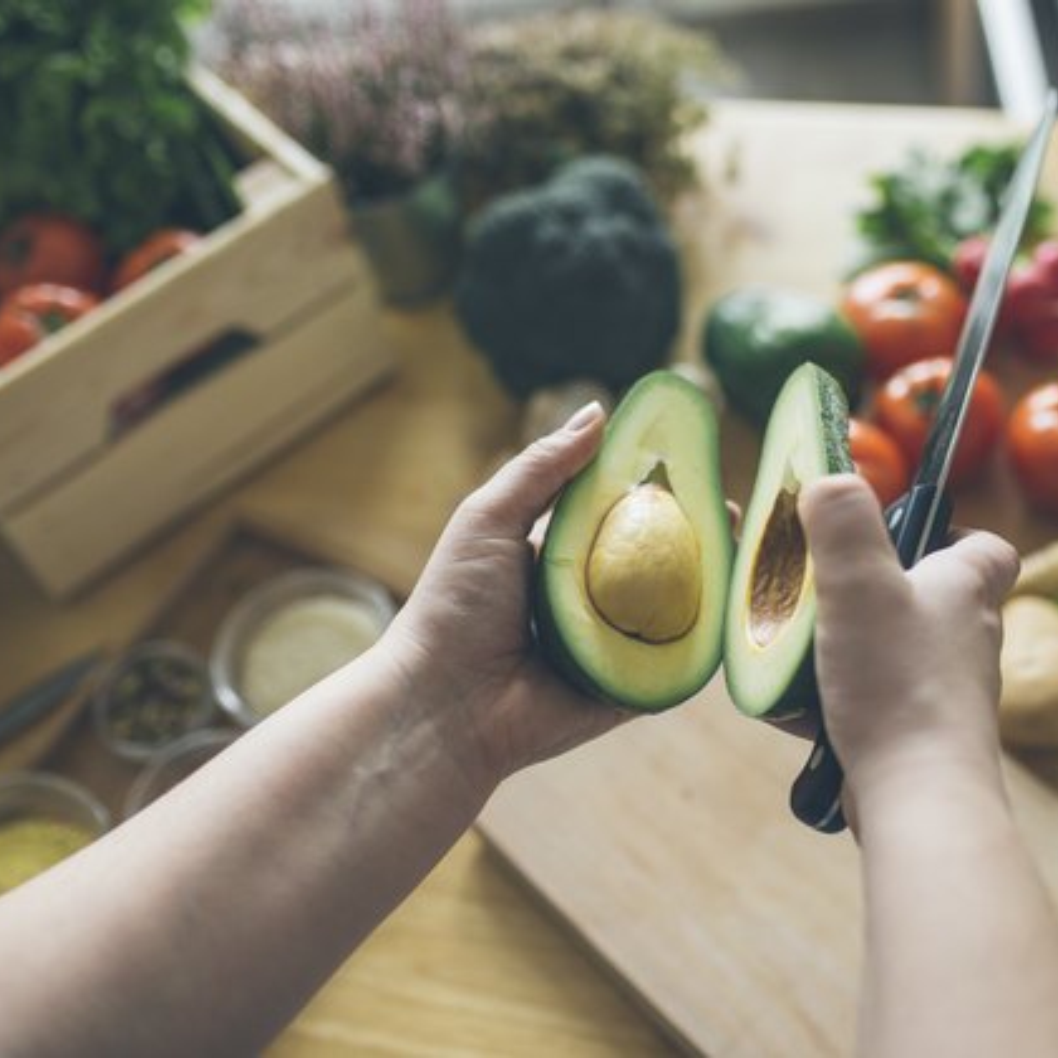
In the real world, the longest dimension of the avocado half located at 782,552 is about 11.8 cm.
